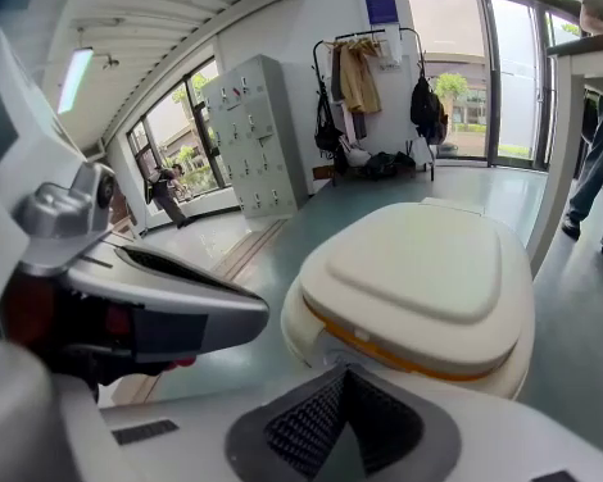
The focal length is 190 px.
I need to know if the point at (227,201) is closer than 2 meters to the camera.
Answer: no
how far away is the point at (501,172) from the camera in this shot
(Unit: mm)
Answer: about 1562 millimeters
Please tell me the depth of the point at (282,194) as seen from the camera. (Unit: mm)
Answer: about 2478 millimeters
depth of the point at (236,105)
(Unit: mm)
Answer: about 2078 millimeters
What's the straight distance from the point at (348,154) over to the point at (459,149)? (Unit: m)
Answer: about 1.584 meters
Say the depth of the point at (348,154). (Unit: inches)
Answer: about 76.2 inches
